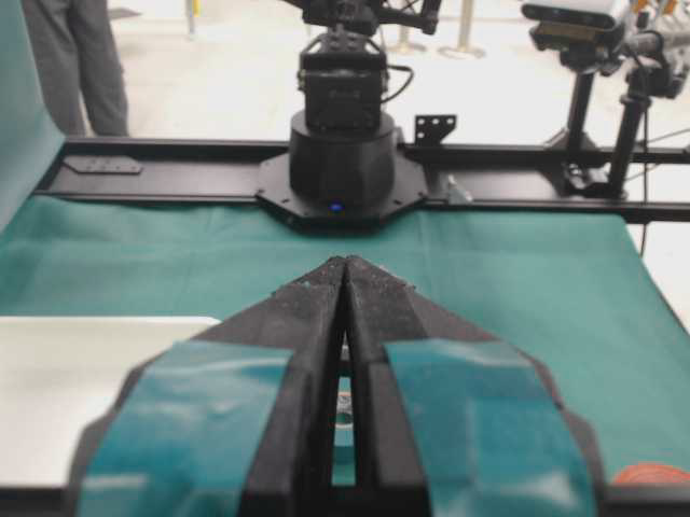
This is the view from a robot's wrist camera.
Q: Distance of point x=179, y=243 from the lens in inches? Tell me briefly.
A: I'd say 30 inches.
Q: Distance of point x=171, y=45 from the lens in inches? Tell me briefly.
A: I'd say 141 inches.
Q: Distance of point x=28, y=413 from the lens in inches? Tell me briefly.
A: I'd say 3 inches.
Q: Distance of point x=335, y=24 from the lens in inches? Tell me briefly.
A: I'd say 29 inches.
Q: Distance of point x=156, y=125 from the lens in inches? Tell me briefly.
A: I'd say 104 inches.
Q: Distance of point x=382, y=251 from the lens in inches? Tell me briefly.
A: I'd say 29 inches.
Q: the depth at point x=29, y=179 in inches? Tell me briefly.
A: Its depth is about 34 inches.
